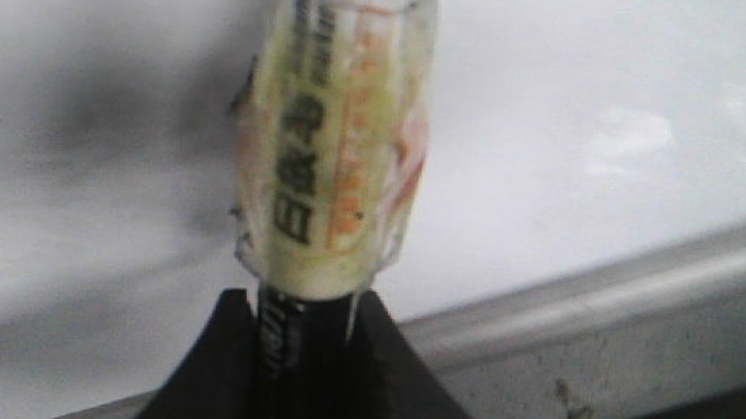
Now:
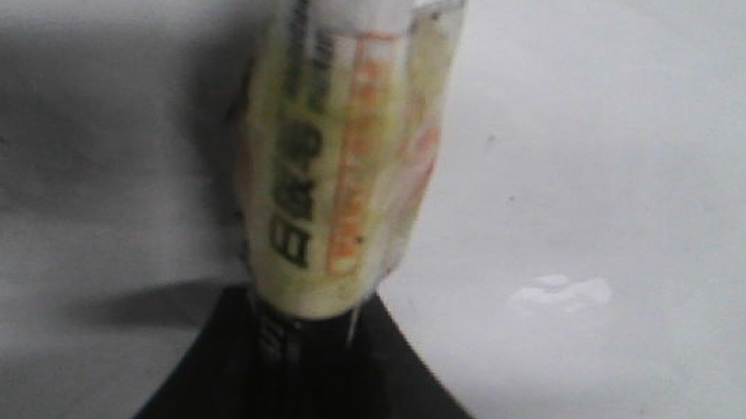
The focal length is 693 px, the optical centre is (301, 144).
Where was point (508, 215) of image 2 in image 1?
hidden
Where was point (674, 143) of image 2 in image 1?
out of view
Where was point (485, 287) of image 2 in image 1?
hidden
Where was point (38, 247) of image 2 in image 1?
out of view
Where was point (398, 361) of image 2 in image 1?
on the gripper
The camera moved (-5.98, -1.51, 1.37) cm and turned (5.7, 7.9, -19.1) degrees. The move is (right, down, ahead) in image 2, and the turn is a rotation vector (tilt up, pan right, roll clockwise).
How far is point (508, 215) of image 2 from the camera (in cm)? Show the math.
In image 1: hidden, so can't triangulate
Estimated depth ≈ 11.7 cm
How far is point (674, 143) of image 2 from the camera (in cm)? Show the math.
In image 1: out of view, so can't triangulate
Estimated depth ≈ 10.9 cm
